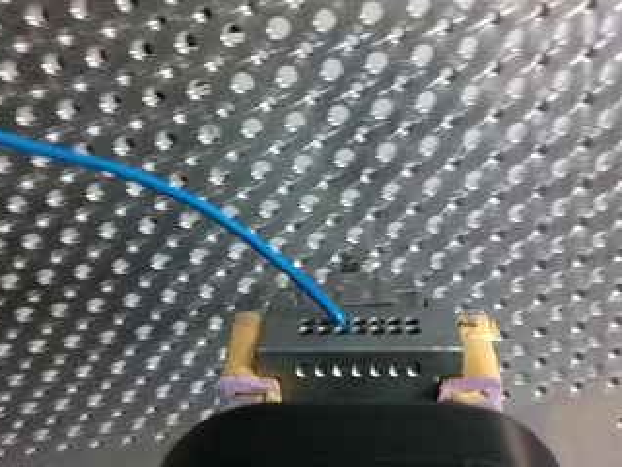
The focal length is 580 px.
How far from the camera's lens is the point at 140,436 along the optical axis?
1.152ft

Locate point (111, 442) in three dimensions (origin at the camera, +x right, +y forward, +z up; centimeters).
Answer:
(-11.7, 35.4, -12.4)

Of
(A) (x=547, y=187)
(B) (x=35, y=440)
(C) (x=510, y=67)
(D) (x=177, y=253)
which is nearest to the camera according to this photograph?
(C) (x=510, y=67)

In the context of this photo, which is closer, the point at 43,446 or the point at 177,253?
the point at 177,253

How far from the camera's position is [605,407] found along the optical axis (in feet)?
1.058

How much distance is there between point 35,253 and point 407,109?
0.650ft

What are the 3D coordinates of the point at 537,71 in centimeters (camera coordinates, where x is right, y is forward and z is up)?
(9.9, 25.3, 7.1)

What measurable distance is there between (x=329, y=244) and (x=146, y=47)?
0.399 ft

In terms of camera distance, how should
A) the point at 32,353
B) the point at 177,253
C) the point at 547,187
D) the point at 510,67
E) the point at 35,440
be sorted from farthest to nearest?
the point at 35,440 → the point at 32,353 → the point at 177,253 → the point at 547,187 → the point at 510,67

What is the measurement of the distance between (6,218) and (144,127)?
0.088 meters

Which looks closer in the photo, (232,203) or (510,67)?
(510,67)

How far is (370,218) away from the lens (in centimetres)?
28.7

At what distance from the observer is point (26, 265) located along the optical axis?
311 mm

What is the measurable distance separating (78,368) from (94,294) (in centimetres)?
5.1

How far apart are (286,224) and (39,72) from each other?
0.128 meters

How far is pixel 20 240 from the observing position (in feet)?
1.000

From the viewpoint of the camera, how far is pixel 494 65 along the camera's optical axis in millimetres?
254

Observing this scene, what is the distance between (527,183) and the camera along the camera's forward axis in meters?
0.274

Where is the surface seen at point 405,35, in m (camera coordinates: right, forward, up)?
(0.041, 0.252, 0.085)

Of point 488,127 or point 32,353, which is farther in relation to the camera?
point 32,353

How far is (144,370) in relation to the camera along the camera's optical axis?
0.332m

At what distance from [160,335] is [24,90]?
0.447 feet

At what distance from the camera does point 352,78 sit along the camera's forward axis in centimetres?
26.1
